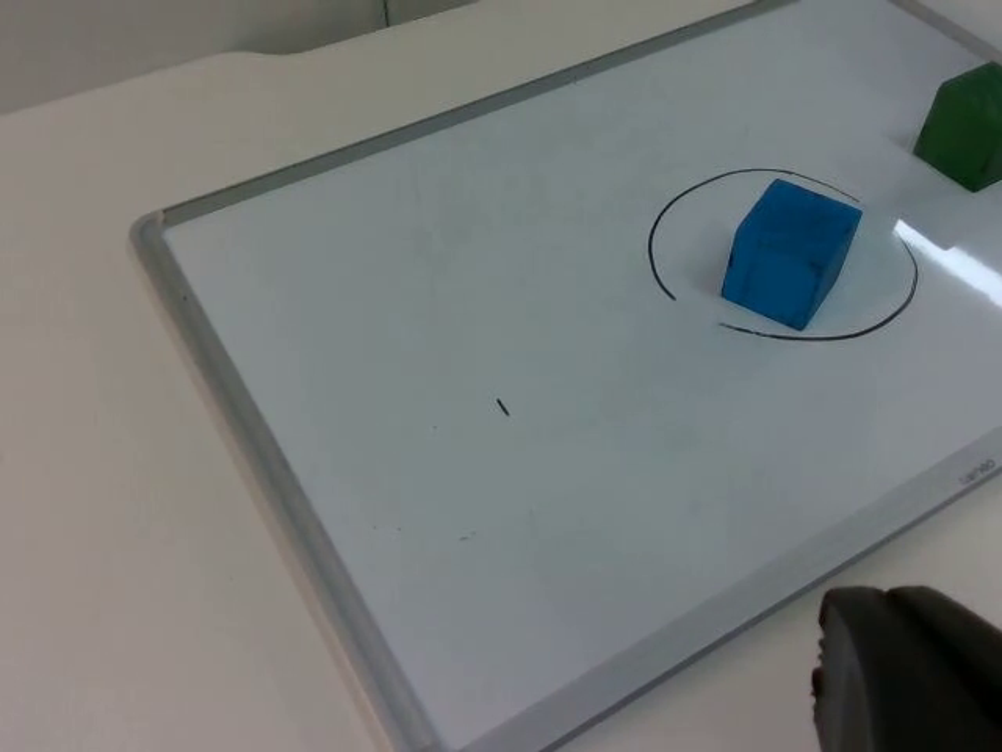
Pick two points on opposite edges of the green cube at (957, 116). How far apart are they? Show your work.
Physical span ≈ 6.2 cm
Edges: (957, 75), (957, 182)
Apparent span = 182 − 75 = 107 px
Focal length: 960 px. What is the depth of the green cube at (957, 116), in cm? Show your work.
Distance from the camera = focal length × physical span ÷ apparent span = 960 × 6.2 ÷ 107 = 55.6 cm
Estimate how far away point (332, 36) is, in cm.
75.6
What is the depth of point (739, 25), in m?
0.715
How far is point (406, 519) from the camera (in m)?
0.445
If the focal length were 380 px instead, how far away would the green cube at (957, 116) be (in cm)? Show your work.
Distance from the camera = focal length × physical span ÷ apparent span = 380 × 6.2 ÷ 107 = 22.0 cm
